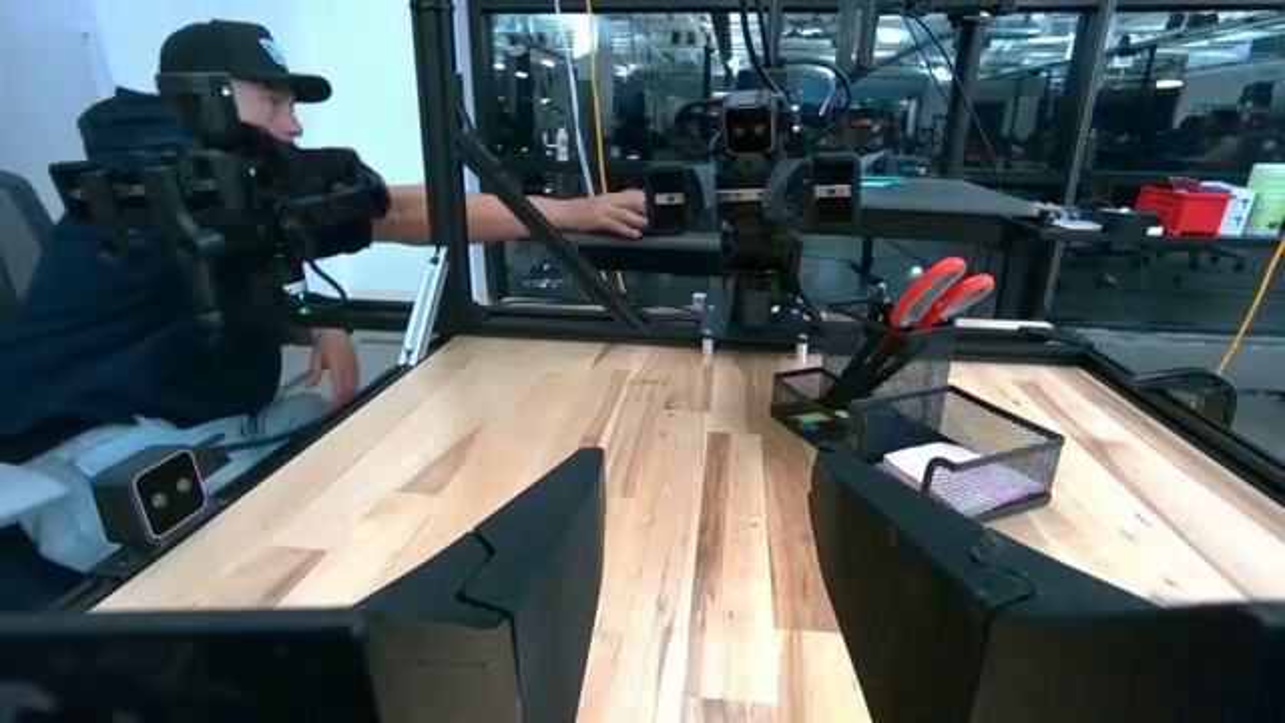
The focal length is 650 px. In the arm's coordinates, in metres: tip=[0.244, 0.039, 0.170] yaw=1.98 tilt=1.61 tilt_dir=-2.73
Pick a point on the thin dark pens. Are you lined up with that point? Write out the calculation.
Thin dark pens: pixel (866, 362)
Where the gripper would land if it went straight down: below the image
Error right in the image: about 0.161 m
Error up in the image: about 0.403 m
Image right, in the arm's axes = (cos(yaw), sin(yaw)) = (cos(1.98), sin(1.98)) = (-0.398, 0.917)
Image up, in the arm's axes = (-sin(yaw), cos(yaw)) = (-0.917, -0.398)
Move = error right * image right + error up * image up = 0.161 * (-0.398, 0.917) + 0.403 * (-0.917, -0.398) = (-0.434, -0.013) m
New position = tip + move = (0.244, 0.039) + (-0.434, -0.013) = (-0.190, 0.026) m
Distance to move = sqrt((-0.434)^2 + (-0.013)^2) = 0.434 m
Lined up (within 0.02 m)? 0.434 >= 0.02, so no
